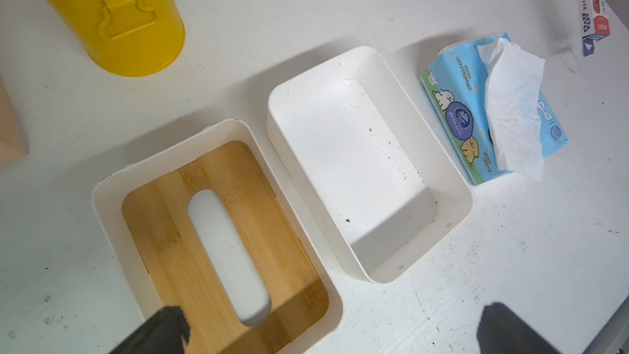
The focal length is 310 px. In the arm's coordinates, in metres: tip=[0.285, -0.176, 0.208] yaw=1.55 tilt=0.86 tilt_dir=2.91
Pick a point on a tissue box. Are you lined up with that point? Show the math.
Tissue box: pixel (455, 76)
Where the gripper would land if it went straight down: (284, 287)
Gap right in the image ≈ 0.162 m
Gap up in the image ≈ 0.189 m
Image right, in the arm's axes = (cos(yaw), sin(yaw)) = (cos(1.55), sin(1.55)) = (0.021, 1.000)
Image up, in the arm's axes = (-sin(yaw), cos(yaw)) = (-1.000, 0.021)
Move = gap right · image right + gap up · image up = 0.162 · (0.021, 1.000) + 0.189 · (-1.000, 0.021) = (-0.186, 0.166) m
Target = tip + move = (0.285, -0.176) + (-0.186, 0.166) = (0.099, -0.010) m
Distance to move = √((-0.186)² + 0.166²) = 0.249 m
Lined up (within 0.02 m)? 0.249 ≥ 0.02, so no
